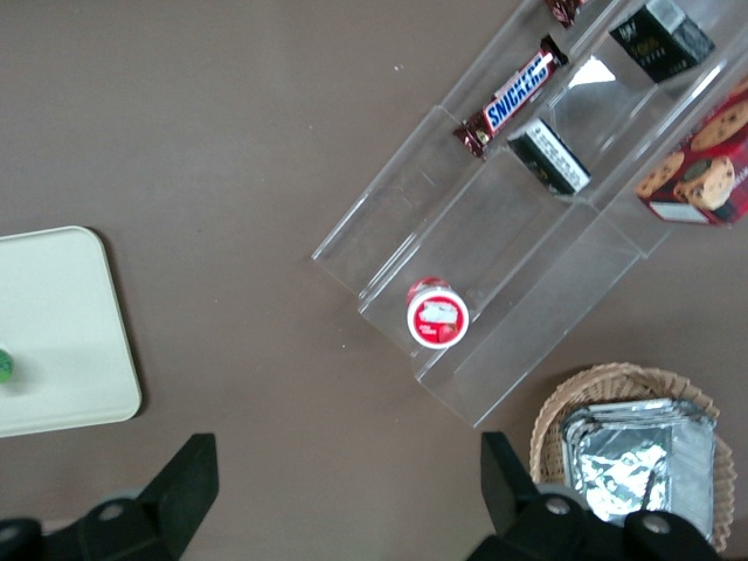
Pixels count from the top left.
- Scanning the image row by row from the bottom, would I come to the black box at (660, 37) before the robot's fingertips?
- No
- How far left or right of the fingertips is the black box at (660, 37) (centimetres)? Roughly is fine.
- Right: 25 centimetres
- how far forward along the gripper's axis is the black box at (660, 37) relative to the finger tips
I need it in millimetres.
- Approximately 263 millimetres
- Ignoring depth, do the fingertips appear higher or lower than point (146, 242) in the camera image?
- Lower
